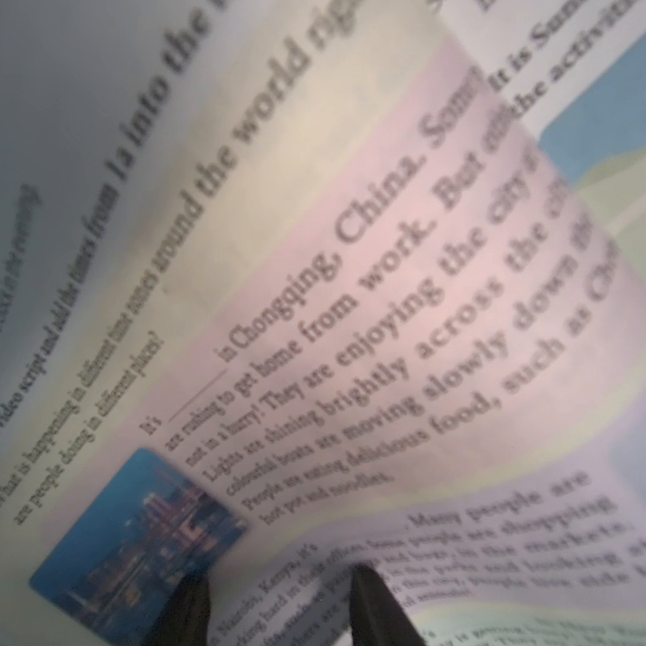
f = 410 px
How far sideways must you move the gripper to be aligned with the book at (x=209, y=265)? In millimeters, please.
left by 12 millimeters
